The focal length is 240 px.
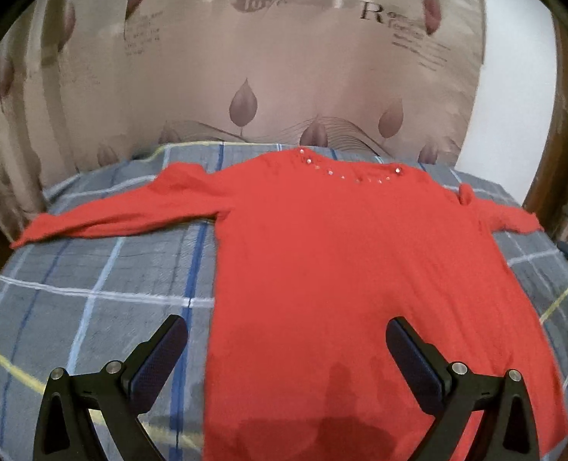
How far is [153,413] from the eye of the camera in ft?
0.416

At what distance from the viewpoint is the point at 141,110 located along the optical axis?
0.349 m

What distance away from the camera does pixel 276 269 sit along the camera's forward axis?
0.248 metres

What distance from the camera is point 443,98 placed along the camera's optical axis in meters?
0.357

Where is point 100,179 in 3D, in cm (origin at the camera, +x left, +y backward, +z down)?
(40.8, -39.8, -12.0)

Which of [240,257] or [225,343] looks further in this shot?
[240,257]

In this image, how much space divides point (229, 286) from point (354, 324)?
12.8 cm

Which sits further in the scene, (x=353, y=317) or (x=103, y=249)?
(x=103, y=249)

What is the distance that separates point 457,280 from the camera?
242 millimetres

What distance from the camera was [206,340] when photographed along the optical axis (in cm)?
18.9

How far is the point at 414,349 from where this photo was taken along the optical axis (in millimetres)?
72

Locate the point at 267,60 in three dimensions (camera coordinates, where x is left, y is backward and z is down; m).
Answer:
(0.030, -0.331, -0.298)

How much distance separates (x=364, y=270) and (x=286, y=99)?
334 millimetres

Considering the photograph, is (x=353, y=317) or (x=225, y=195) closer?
(x=353, y=317)

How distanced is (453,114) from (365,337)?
0.522 meters

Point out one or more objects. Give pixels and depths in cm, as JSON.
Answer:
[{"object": "plaid cloth", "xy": [94, 279], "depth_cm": 22.2}, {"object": "leaf-print curtain", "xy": [247, 84], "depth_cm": 36.2}, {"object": "red sweater", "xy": [346, 279], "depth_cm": 24.3}]

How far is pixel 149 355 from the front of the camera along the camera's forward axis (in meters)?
0.066

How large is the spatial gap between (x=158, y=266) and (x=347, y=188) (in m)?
0.297
